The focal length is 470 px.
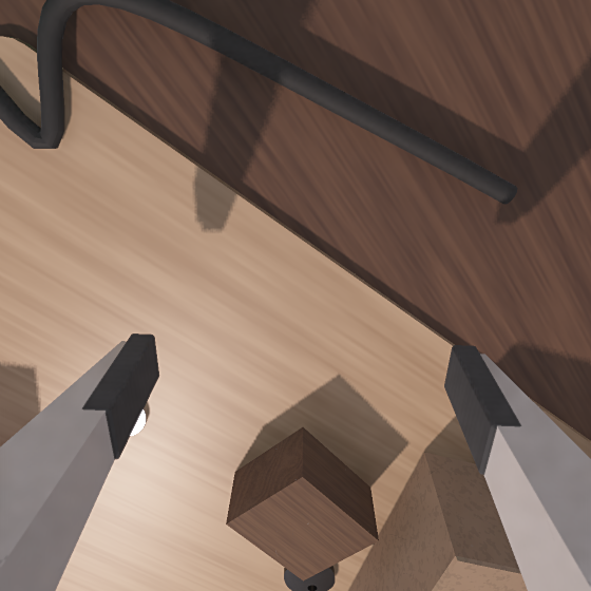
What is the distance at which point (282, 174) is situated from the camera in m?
0.123

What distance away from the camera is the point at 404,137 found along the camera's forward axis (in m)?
0.111

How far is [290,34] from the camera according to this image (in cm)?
10.9

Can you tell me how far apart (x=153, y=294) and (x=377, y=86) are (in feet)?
0.270

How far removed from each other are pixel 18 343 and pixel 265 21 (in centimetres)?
11.6

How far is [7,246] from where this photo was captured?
131 millimetres

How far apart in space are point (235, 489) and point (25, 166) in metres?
0.116

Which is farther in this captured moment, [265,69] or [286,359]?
[286,359]

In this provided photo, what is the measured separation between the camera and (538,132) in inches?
4.61

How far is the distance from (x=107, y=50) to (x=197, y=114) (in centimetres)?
2.5

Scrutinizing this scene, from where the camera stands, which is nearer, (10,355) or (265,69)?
(265,69)

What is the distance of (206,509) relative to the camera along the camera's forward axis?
17.7 centimetres

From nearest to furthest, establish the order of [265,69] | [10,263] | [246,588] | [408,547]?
[265,69] → [10,263] → [408,547] → [246,588]

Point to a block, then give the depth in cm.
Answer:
(302,506), 14.5 cm

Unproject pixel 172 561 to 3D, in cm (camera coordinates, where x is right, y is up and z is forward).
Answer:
(-5.0, -10.8, 19.1)

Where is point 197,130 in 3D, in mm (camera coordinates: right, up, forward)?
(-24, 41, 119)

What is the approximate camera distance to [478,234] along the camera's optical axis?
0.129 m

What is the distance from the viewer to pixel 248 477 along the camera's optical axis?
159 mm
